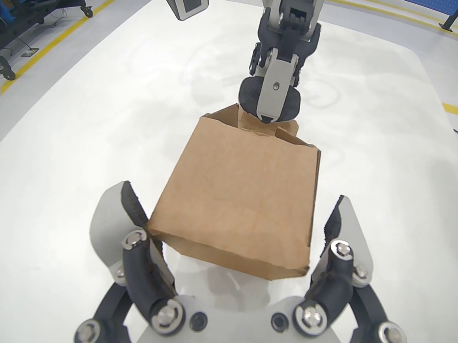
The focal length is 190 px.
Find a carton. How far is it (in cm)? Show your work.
Location: (237, 198)
Edges: (174, 168), (314, 210)
Span in the image = √((314 - 174)² + (210 - 168)²) = 146 px
Real span ≈ 8.2 cm
Depth = focal length × real span / span in the image = 190 × 8.2 / 146 = 10.7 cm
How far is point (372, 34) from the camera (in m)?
1.674
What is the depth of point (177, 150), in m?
0.208
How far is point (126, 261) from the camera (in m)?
0.072
